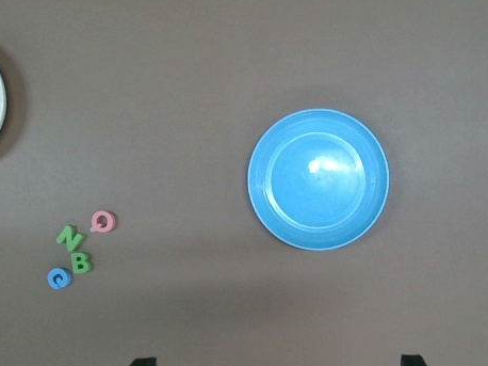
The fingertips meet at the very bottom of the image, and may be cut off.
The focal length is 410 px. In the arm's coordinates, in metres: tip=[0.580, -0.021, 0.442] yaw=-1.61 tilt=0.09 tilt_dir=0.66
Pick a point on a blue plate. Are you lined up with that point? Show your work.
Blue plate: at (319, 169)
Where the gripper would land: (313, 241)
Error right in the picture: about 0.009 m
Error up in the picture: about 0.103 m
Picture right, in the arm's axes = (cos(yaw), sin(yaw)) = (cos(-1.61), sin(-1.61)) = (-0.039, -0.999)
Picture up, in the arm's axes = (-sin(yaw), cos(yaw)) = (0.999, -0.039)
Move = error right * picture right + error up * picture up = 0.009 * (-0.039, -0.999) + 0.103 * (0.999, -0.039) = (0.103, -0.013) m
New position = tip + move = (0.580, -0.021) + (0.103, -0.013) = (0.683, -0.034) m
Length of the move = sqrt(0.103^2 + (-0.013)^2) = 0.104 m
Lined up (within 0.02 m)? 0.104 >= 0.02, so no
